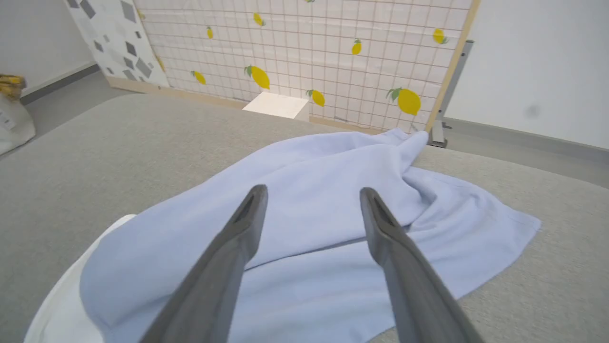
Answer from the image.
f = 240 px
Range to the point at (x=179, y=103)? Give it in cm.
The camera is 51.6 cm from the point at (x=179, y=103).

the point at (x=149, y=21) further than 56 cm from cam
Write 1 for yes and 0 for no.
1

Need the farther of the point at (x=290, y=169) and the point at (x=368, y=28) from the camera.
That would be the point at (x=368, y=28).

So how far is the point at (x=149, y=21) from the point at (x=179, y=103)? Give it in cm.
Roughly 80.9 cm in a straight line.

What's the distance to the point at (x=500, y=22) from the camera position? Give it in cm.
The depth is 69.8 cm.

The point at (x=280, y=101) to the point at (x=372, y=52), how far? Give it in cm.
The distance is about 39.3 cm.

Which would the camera see as farther away: the point at (x=280, y=101) or the point at (x=372, y=52)?
The farther one is the point at (x=280, y=101).

